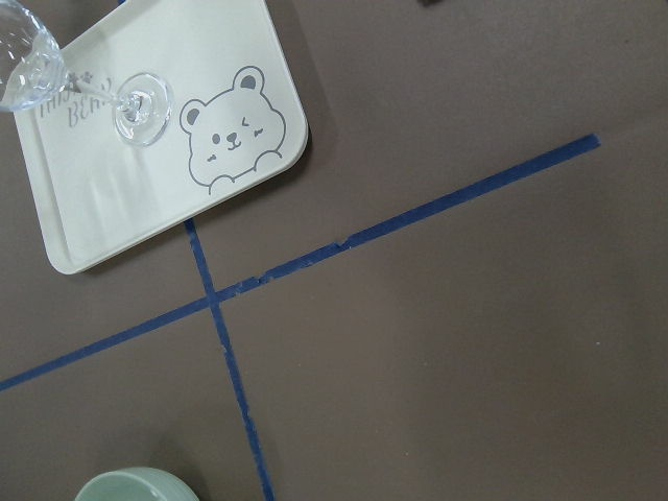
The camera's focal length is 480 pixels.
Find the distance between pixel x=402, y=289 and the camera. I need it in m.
0.363
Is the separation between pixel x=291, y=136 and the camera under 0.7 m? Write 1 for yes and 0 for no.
1
